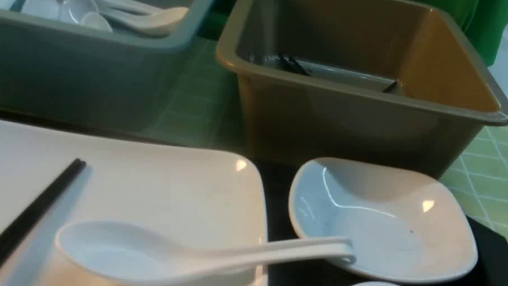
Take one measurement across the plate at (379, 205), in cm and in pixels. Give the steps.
Physical span: about 12.4 cm
Opposite edges: (289, 206), (474, 238)
Apparent span = sqrt((474 - 289)^2 + (238 - 206)^2) = 188 px
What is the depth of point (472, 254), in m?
0.317
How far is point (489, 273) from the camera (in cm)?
31.3
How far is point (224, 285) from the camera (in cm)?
30.0
